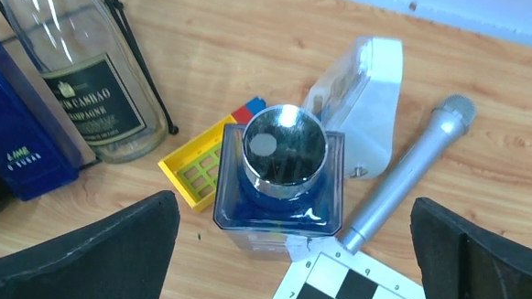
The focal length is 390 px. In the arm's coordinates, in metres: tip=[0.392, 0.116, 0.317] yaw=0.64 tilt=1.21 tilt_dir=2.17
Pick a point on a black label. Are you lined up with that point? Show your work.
Black label: pixel (87, 87)
Where the gripper would land if it went straight down: (289, 213)
Offset right in the image: about -0.178 m
Offset up in the image: about 0.141 m
Image right, in the arm's axes = (cos(yaw), sin(yaw)) = (cos(0.64), sin(0.64)) = (0.802, 0.597)
Image up, in the arm's axes = (-sin(yaw), cos(yaw)) = (-0.597, 0.802)
Move = offset right * image right + offset up * image up = -0.178 * (0.802, 0.597) + 0.141 * (-0.597, 0.802) = (-0.227, 0.007) m
Target = tip + move = (0.392, 0.116) + (-0.227, 0.007) = (0.165, 0.123) m
Distance to move = sqrt((-0.227)^2 + 0.007^2) = 0.227 m
Lined up (within 0.02 m)? 0.227 >= 0.02, so no
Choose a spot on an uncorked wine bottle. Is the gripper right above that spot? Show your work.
Uncorked wine bottle: pixel (65, 27)
Where the gripper would land if it went straight down: (289, 213)
Offset right in the image: about -0.192 m
Offset up in the image: about 0.184 m
Image right, in the arm's axes = (cos(yaw), sin(yaw)) = (cos(0.64), sin(0.64)) = (0.802, 0.597)
Image up, in the arm's axes = (-sin(yaw), cos(yaw)) = (-0.597, 0.802)
Move = offset right * image right + offset up * image up = -0.192 * (0.802, 0.597) + 0.184 * (-0.597, 0.802) = (-0.264, 0.033) m
Target = tip + move = (0.392, 0.116) + (-0.264, 0.033) = (0.128, 0.149) m
Distance to move = sqrt((-0.264)^2 + 0.033^2) = 0.266 m
Lined up (within 0.02 m)? 0.266 >= 0.02, so no
